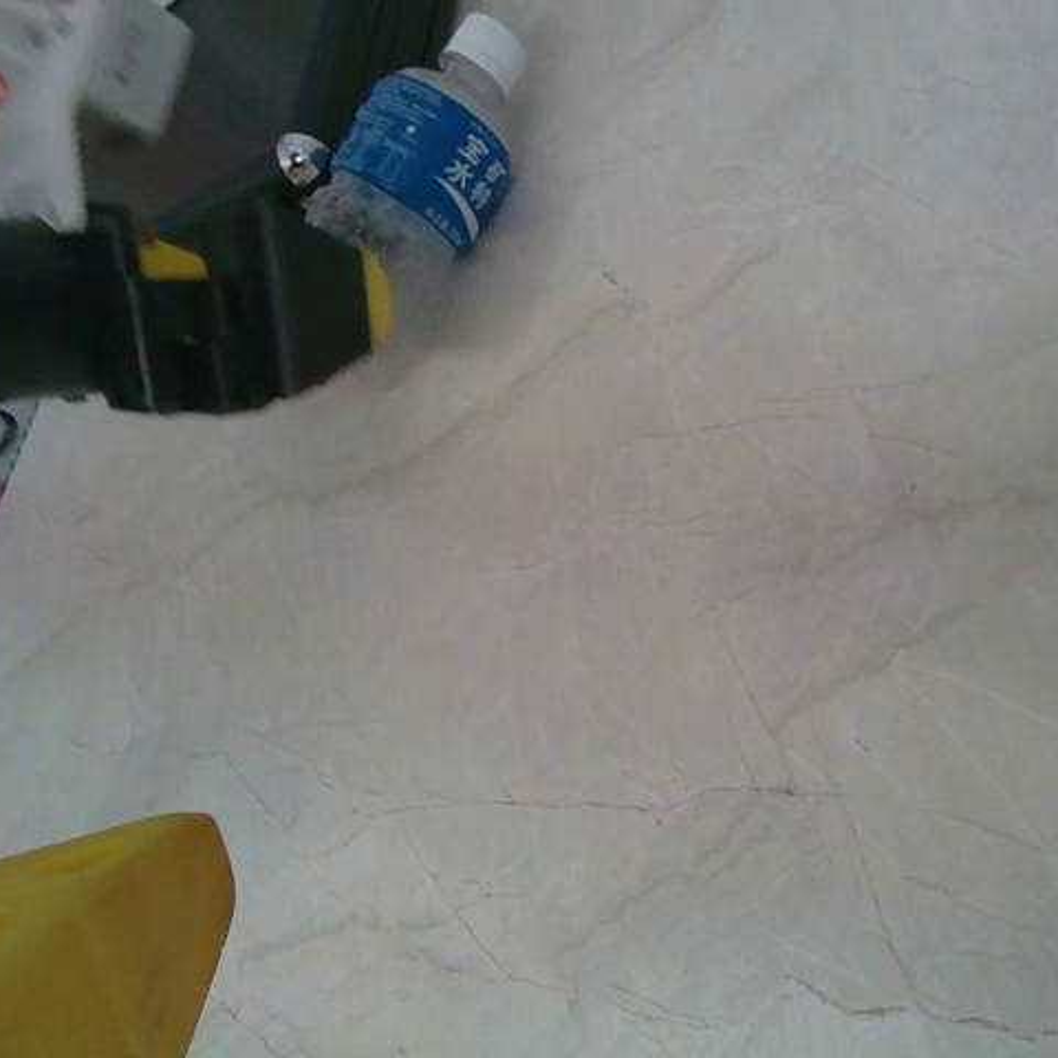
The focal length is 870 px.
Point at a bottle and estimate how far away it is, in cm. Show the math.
Location: (419, 186)
Endpoints: (368, 100), (508, 187)
Span in pixels = √((508 - 368)² + (187 - 100)²) = 165 px
Real span ≈ 6.3 cm
Depth = focal length · real span / span in pixels = 870 · 6.3 / 165 = 33.2 cm
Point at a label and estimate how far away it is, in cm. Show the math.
Location: (415, 142)
Endpoints: (399, 202), (465, 109)
Span in pixels = √((465 - 399)² + (202 - 109)²) = 114 px
Real span ≈ 4.6 cm
Depth = focal length · real span / span in pixels = 870 · 4.6 / 114 = 35.1 cm
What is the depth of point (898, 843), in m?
0.21
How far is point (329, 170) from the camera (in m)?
0.38
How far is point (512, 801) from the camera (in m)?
0.28
